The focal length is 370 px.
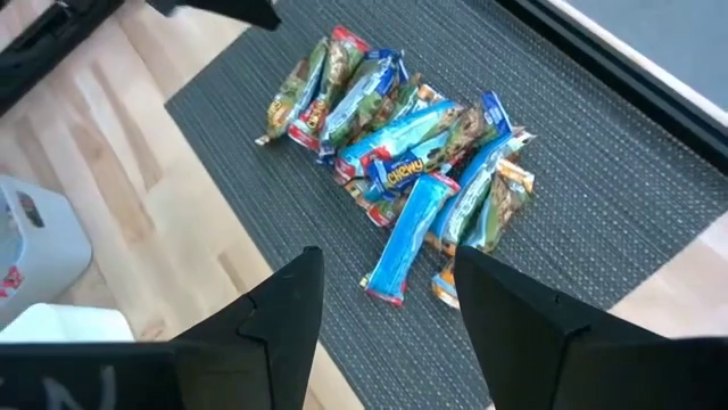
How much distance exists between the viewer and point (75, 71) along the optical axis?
1.759 ft

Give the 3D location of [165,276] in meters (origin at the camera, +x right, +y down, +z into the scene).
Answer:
(-0.220, 0.082, 0.418)

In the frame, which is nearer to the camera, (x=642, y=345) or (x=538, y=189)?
(x=642, y=345)

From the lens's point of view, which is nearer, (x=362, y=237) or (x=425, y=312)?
(x=425, y=312)

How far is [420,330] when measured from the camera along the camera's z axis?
0.332 m

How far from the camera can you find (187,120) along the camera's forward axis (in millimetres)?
458

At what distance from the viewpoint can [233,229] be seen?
406 mm

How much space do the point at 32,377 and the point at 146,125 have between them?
1.694 feet

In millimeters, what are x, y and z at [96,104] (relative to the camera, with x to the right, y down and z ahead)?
(-366, -138, 509)

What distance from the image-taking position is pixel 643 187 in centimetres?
30.9

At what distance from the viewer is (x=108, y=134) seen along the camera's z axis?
0.490m

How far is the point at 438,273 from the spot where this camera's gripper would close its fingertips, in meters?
0.231

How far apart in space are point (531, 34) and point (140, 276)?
49.7 centimetres

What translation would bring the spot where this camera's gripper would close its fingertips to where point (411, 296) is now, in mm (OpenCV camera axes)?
(36, 66, 231)

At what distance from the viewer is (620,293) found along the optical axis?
0.297m

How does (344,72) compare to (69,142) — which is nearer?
(344,72)

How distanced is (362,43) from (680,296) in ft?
1.210

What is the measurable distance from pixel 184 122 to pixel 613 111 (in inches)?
18.25

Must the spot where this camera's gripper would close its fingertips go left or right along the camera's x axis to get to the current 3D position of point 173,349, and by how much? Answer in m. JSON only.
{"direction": "left", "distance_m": 0.028}

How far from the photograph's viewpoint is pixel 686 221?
0.970 feet

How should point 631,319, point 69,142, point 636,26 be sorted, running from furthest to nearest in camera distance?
point 69,142, point 636,26, point 631,319

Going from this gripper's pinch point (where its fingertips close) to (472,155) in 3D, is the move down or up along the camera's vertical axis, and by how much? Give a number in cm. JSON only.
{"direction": "up", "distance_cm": 6.3}

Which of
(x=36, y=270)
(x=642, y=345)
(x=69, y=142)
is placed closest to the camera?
(x=642, y=345)

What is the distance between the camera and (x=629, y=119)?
32.4 centimetres

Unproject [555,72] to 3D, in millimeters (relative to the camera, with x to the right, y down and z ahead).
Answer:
(186, -125, 350)

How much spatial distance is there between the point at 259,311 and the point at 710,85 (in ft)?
1.365

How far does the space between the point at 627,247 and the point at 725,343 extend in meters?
0.325
